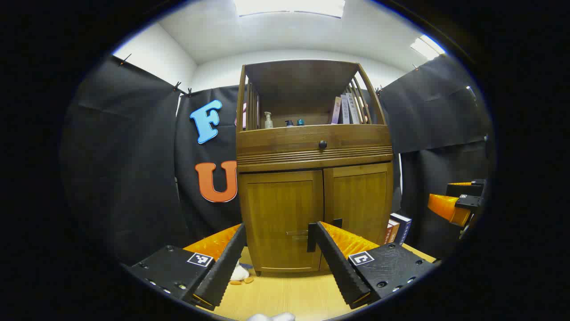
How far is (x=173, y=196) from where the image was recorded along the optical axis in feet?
2.206

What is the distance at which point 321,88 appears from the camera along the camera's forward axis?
709 mm

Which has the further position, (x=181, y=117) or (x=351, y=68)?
(x=181, y=117)

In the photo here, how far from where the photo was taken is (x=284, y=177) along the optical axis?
0.438m

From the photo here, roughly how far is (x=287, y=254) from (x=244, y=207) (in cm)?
26.5

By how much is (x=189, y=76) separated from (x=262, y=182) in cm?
141.5

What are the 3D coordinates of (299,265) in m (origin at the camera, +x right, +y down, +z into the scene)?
(0.061, 0.477, 0.431)

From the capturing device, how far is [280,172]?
1.439ft

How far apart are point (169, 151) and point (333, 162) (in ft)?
2.970

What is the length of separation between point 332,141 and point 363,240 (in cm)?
38.1

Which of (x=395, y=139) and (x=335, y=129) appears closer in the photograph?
(x=335, y=129)

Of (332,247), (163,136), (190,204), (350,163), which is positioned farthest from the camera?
(190,204)

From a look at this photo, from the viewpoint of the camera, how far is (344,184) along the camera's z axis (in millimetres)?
428

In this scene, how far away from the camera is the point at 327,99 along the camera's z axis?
0.813 metres

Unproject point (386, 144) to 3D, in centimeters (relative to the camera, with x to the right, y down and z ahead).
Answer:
(35.9, -7.0, 40.1)

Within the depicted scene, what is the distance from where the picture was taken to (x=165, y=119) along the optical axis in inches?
24.37

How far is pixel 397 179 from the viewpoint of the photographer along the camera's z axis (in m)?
0.964

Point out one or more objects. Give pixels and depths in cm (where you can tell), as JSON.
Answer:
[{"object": "shoe cabinet", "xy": [314, 178], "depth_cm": 43.2}, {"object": "bottle", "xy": [268, 121], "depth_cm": 76.8}, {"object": "wooden floor", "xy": [285, 294]}]
